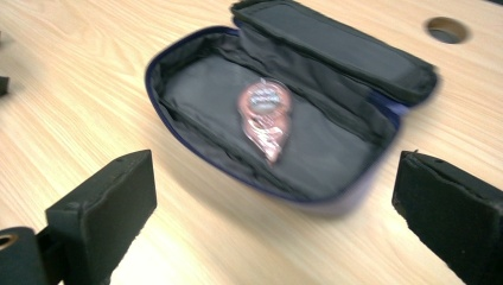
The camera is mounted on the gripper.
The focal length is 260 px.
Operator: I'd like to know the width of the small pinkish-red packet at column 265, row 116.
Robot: 0.041m.
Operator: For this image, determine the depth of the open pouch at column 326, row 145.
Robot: 0.228m.
